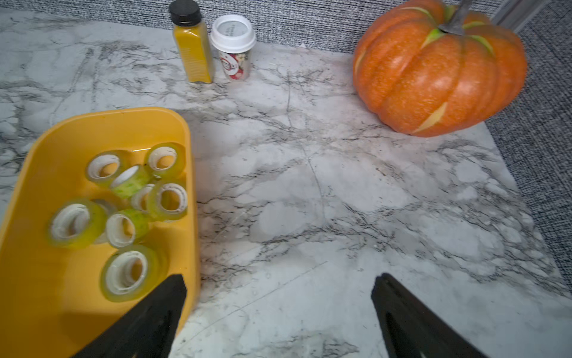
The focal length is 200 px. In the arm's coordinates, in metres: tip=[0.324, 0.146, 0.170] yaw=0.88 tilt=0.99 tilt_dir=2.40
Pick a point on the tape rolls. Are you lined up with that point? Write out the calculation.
Tape rolls: at (166, 198)
Spot straight below the gripper: (268, 294)
Error right in the picture ≈ -0.134 m
Error up in the picture ≈ 0.098 m
Picture right, in the arm's axes = (cos(yaw), sin(yaw)) = (cos(0.88), sin(0.88)) = (0.637, 0.771)
Picture up, in the arm's axes = (-sin(yaw), cos(yaw)) = (-0.771, 0.637)
Move = error right × picture right + error up × picture up = -0.134 × (0.637, 0.771) + 0.098 × (-0.771, 0.637) = (-0.161, -0.041) m
New position = tip + move = (0.324, 0.146) + (-0.161, -0.041) = (0.163, 0.105) m
Length of the move = √((-0.161)² + (-0.041)²) = 0.166 m
Lined up (within 0.02 m)? 0.166 ≥ 0.02, so no
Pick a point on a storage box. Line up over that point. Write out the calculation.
Storage box: at (191, 185)
Spot straight below the gripper: (268, 294)
Error right in the picture ≈ -0.088 m
Error up in the picture ≈ 0.093 m
Picture right, in the arm's axes = (cos(yaw), sin(yaw)) = (cos(0.88), sin(0.88)) = (0.637, 0.771)
Picture up, in the arm's axes = (-sin(yaw), cos(yaw)) = (-0.771, 0.637)
Move = error right × picture right + error up × picture up = -0.088 × (0.637, 0.771) + 0.093 × (-0.771, 0.637) = (-0.128, -0.009) m
New position = tip + move = (0.324, 0.146) + (-0.128, -0.009) = (0.196, 0.137) m
Length of the move = √((-0.128)² + (-0.009)²) = 0.128 m
Lined up to begin with (within 0.02 m)? 0.128 ≥ 0.02, so no
